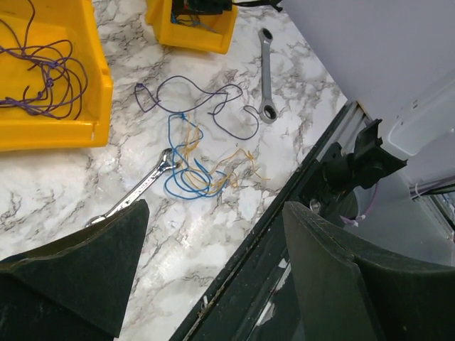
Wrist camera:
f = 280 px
* **the small silver wrench at (267, 111) lateral offset relative to the gripper (centimetres; count left as positive):** -7.7
* **the yellow bin at (174, 35) offset from the jaw tips along pointing direction (centimetres):** 32.4
* **sideways offset of the yellow bin at (174, 35) from fingertips (centimetres; count left as positive):** 7.2
